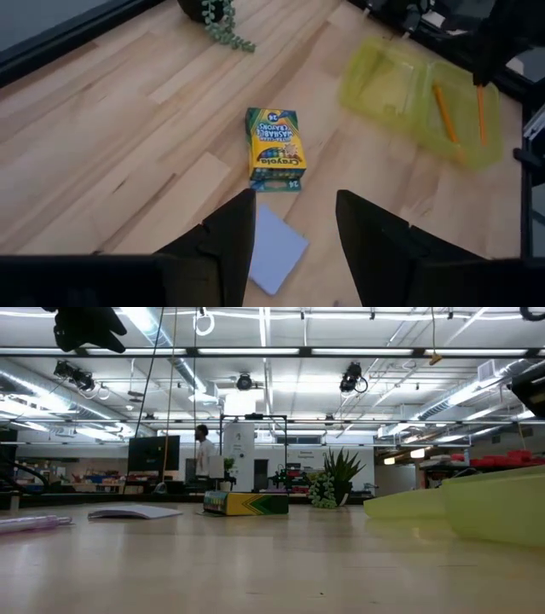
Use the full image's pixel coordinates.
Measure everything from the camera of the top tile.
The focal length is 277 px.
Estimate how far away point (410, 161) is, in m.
0.46
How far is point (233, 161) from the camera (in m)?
0.38
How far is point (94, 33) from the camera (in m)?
0.42
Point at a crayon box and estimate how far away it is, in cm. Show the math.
Pixel: (274, 147)
Edge pixels: (273, 109), (279, 191)
Size in the image = √((279 − 273)² + (191 − 109)²) = 82 px
Physical size ≈ 11.9 cm
Depth = focal length × physical size / size in the image = 277 × 11.9 / 82 = 40.2 cm
